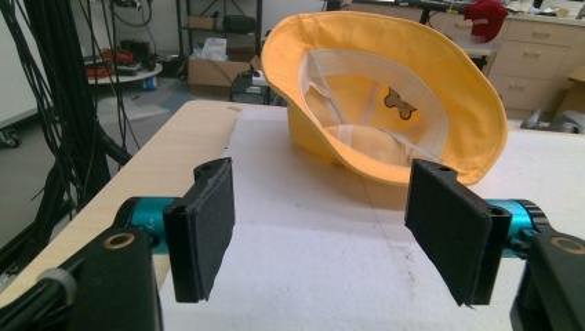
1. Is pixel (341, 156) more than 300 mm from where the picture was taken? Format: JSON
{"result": false}
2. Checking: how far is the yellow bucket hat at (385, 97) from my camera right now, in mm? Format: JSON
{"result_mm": 361}
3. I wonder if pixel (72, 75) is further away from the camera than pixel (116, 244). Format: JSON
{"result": true}
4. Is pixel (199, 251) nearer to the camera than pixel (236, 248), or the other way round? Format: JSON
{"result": "pixel (199, 251)"}
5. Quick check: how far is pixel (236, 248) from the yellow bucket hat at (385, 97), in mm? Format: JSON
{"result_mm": 263}
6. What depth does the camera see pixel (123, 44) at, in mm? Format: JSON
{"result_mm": 2631}
